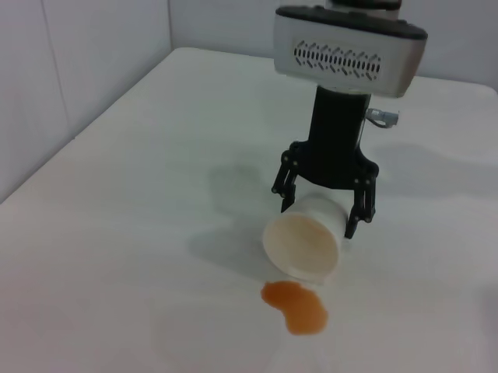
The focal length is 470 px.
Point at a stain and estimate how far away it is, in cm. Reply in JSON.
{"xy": [301, 307], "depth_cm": 42.8}
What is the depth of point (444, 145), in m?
0.68
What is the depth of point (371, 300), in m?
0.44
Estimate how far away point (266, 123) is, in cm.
70.8
